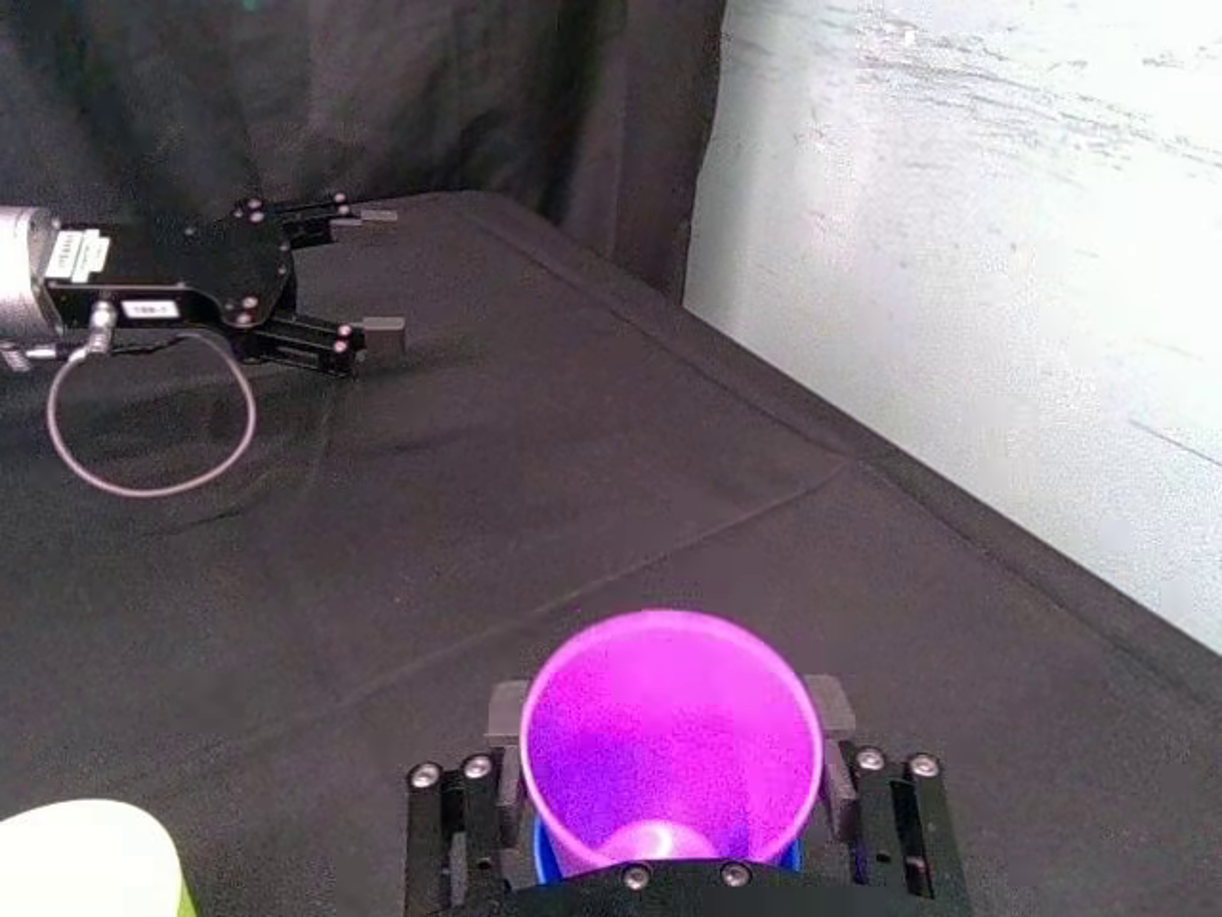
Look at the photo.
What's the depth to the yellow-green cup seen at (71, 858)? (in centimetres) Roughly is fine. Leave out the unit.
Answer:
18
